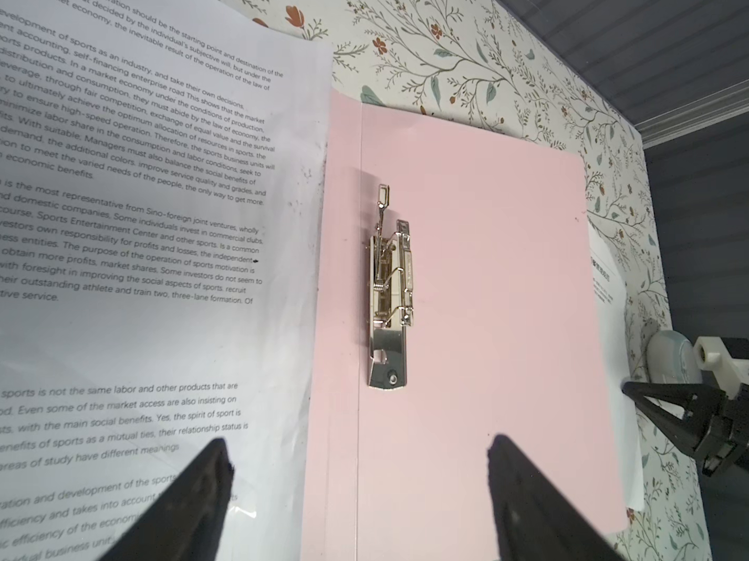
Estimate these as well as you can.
* **the silver clip L/R of the gripper:** Right
* **forward gap from the gripper tips along the gripper's pointing direction to the silver clip:** 16.0 cm
